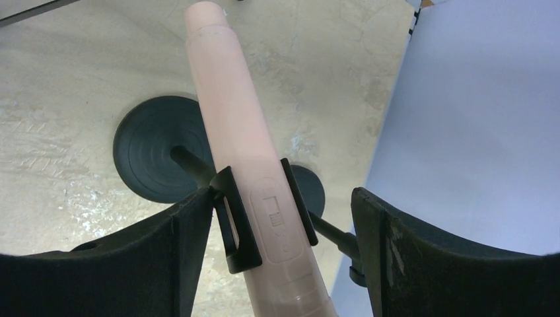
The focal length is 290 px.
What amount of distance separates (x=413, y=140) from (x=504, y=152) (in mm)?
129

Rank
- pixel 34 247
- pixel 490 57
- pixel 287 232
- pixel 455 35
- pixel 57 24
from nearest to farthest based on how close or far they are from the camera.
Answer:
pixel 287 232 → pixel 57 24 → pixel 34 247 → pixel 490 57 → pixel 455 35

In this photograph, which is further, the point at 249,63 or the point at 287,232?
the point at 249,63

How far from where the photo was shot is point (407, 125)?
0.478m

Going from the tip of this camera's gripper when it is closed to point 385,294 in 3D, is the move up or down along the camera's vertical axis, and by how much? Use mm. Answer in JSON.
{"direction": "down", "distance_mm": 31}

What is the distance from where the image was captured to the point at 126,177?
0.894ft

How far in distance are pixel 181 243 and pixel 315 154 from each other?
31.6 centimetres

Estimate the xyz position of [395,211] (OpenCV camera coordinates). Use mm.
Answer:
(40, 18, 105)

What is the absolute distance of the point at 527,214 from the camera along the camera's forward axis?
0.329 m

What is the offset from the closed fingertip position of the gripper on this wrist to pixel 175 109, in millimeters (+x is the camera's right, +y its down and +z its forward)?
(-108, -69, 137)

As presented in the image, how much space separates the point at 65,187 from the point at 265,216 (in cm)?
23.2

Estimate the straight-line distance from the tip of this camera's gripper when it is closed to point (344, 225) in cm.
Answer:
34.8

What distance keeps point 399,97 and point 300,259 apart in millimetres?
427

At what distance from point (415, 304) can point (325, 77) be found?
34.6cm

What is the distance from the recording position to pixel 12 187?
0.241m

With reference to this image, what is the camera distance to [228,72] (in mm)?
152

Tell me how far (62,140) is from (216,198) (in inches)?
7.95

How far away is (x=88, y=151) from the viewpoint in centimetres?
26.4

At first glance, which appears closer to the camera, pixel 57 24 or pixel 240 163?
pixel 240 163

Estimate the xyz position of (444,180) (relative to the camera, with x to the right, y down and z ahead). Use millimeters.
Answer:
(231, 25, 413)

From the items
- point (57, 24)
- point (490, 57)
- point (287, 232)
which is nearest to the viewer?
point (287, 232)

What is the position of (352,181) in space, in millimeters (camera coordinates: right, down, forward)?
(106, 29, 458)

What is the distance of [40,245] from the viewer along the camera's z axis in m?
0.260

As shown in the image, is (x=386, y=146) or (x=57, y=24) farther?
(x=386, y=146)

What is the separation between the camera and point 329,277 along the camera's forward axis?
483mm

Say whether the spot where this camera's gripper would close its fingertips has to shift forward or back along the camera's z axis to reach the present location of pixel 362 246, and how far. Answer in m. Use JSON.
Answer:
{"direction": "back", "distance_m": 0.021}

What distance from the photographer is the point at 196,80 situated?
15.8cm
